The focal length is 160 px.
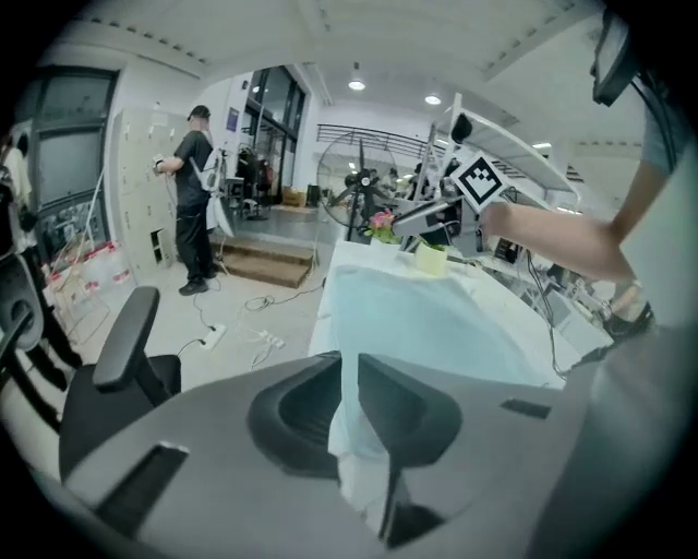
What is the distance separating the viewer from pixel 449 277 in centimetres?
49.3

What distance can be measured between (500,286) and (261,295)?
5.465ft

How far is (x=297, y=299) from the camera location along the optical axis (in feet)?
4.78

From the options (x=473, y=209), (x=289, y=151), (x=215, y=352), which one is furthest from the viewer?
(x=289, y=151)

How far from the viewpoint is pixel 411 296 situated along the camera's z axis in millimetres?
308

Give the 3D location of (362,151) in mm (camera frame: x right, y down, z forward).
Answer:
(115, -992, 1119)

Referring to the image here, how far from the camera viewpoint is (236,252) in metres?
1.84

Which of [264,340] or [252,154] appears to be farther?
[252,154]

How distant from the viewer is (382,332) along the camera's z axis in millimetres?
209

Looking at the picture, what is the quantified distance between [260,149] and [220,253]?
11.546ft

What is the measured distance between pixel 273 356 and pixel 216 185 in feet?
4.76

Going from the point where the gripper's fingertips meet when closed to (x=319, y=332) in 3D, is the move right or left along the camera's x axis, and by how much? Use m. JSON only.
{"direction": "left", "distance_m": 0.047}

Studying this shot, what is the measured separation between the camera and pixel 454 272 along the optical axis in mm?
546

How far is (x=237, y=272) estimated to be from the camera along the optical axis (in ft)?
5.18

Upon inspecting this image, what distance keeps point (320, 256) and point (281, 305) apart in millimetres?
964

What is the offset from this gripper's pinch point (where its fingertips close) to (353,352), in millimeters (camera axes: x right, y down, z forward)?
(-2, 32, 66)

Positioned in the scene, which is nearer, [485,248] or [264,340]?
[485,248]

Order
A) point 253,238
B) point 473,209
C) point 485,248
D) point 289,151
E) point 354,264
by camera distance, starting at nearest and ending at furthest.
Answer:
point 473,209 < point 485,248 < point 354,264 < point 253,238 < point 289,151

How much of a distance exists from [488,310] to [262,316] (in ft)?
4.43

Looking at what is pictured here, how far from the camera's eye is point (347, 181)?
1281 millimetres

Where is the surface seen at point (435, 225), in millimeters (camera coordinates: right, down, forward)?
(141, -82, 241)

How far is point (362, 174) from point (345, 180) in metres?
0.17

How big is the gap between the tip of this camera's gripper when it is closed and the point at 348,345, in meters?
0.08

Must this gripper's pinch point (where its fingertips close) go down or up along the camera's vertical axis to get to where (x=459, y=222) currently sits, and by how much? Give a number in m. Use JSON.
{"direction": "up", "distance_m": 0.138}

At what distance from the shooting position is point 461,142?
934 millimetres

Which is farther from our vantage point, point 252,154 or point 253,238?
point 252,154

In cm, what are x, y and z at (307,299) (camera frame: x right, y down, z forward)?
(-37.9, 21.7, 148.2)
